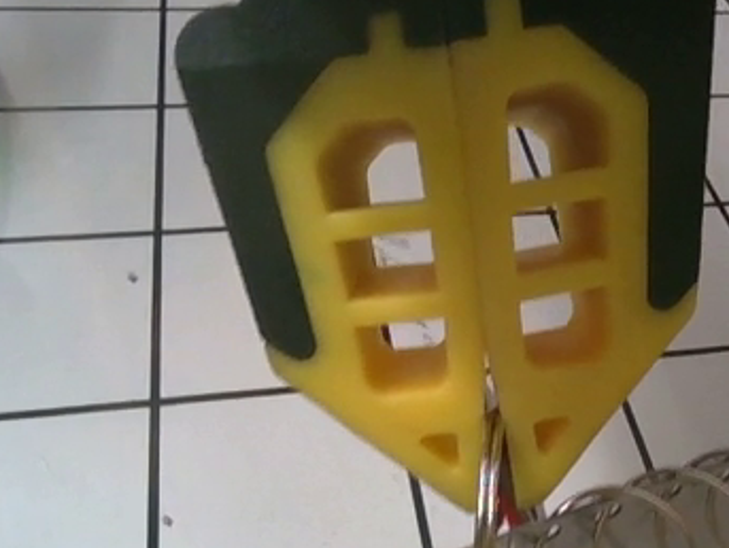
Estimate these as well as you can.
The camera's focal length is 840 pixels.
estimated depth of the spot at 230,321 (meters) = 0.38
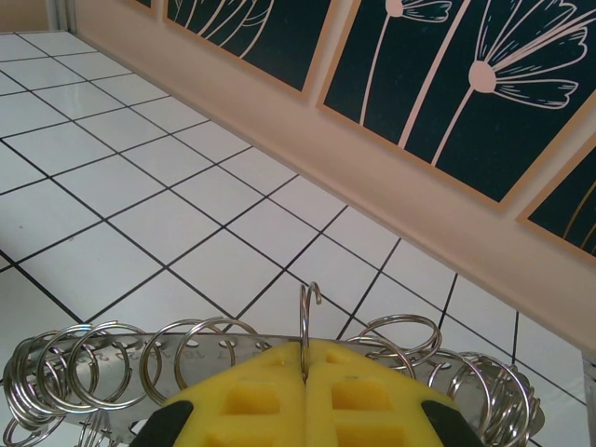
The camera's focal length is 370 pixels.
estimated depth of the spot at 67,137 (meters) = 0.52
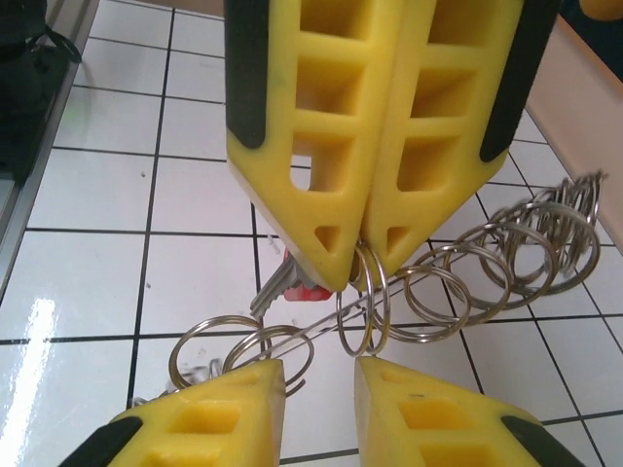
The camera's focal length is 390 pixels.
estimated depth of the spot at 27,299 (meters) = 0.30
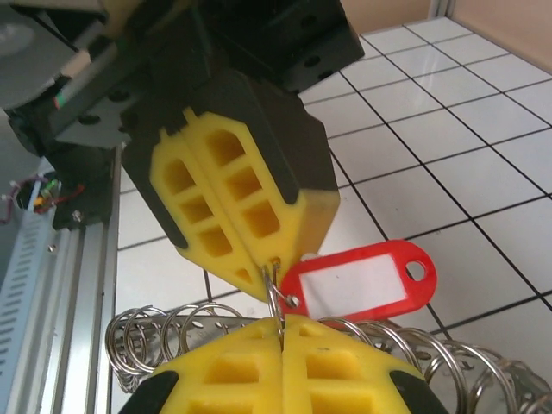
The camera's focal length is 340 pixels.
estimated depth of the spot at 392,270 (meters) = 0.10
